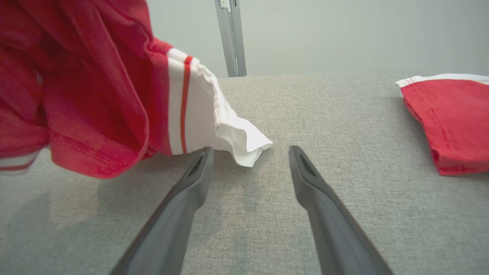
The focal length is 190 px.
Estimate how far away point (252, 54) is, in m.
0.633
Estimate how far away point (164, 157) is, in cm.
21.2
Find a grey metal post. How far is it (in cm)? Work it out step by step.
Pixel: (230, 38)
Opposite edges: (221, 39), (242, 36)
Size in pixels = √((242 − 221)² + (39 − 36)²) = 21 px
True size ≈ 6.9 cm
Depth = focal length × true size / size in pixels = 190 × 6.9 / 21 = 62.4 cm
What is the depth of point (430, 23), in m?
0.469
